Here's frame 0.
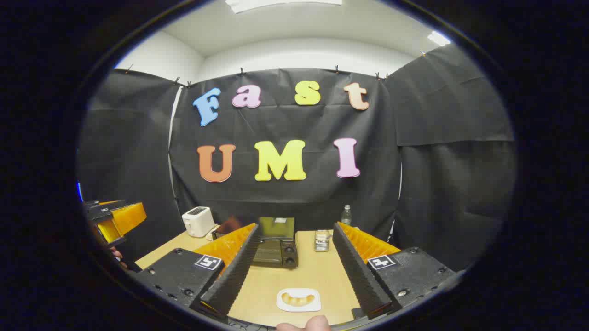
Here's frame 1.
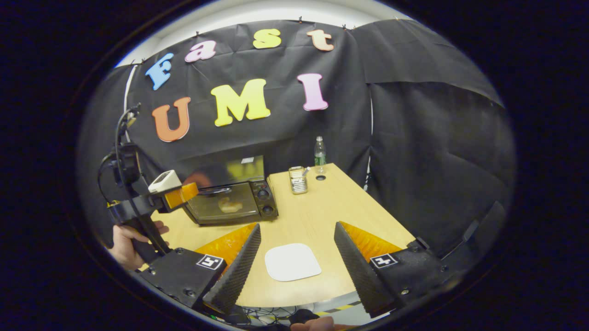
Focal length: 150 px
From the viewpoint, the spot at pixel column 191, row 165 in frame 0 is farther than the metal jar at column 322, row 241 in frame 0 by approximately 10.5 inches.
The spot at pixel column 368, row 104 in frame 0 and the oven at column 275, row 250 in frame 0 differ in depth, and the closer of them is the oven at column 275, row 250 in frame 0.
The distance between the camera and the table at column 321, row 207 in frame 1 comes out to 21.9 inches.
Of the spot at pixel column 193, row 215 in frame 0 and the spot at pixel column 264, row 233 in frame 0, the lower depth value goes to the spot at pixel column 264, row 233 in frame 0.
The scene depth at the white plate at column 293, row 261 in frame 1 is 13.0 inches.
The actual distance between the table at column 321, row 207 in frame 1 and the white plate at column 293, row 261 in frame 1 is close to 11.0 inches.
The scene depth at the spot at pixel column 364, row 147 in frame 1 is 43.2 inches.
